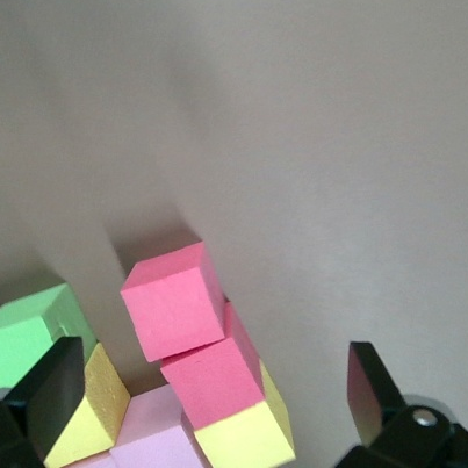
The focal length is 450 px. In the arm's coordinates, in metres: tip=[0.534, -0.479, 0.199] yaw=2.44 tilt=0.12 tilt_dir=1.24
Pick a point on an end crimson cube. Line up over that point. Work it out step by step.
End crimson cube: pixel (172, 301)
Where the gripper would land: (221, 221)
Offset right in the picture ~ -0.035 m
Offset up in the picture ~ -0.040 m
Picture right, in the arm's axes = (cos(yaw), sin(yaw)) = (cos(2.44), sin(2.44)) = (-0.764, 0.645)
Picture up, in the arm's axes = (-sin(yaw), cos(yaw)) = (-0.645, -0.764)
Move = offset right * picture right + offset up * picture up = -0.035 * (-0.764, 0.645) + (-0.040) * (-0.645, -0.764) = (0.053, 0.008) m
New position = tip + move = (0.534, -0.479) + (0.053, 0.008) = (0.587, -0.471) m
Length of the move = sqrt(0.053**2 + 0.008**2) = 0.054 m
Lined up to begin with (within 0.02 m)? 0.054 >= 0.02, so no
